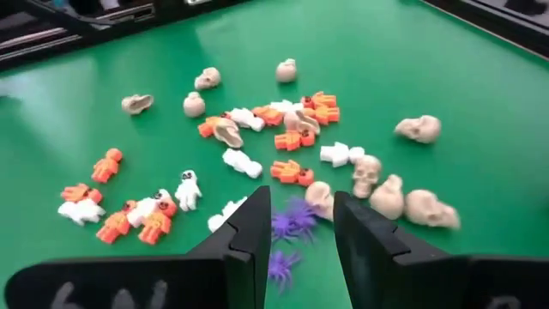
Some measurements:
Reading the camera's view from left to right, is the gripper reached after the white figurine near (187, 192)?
Yes.
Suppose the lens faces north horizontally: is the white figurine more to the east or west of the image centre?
West.
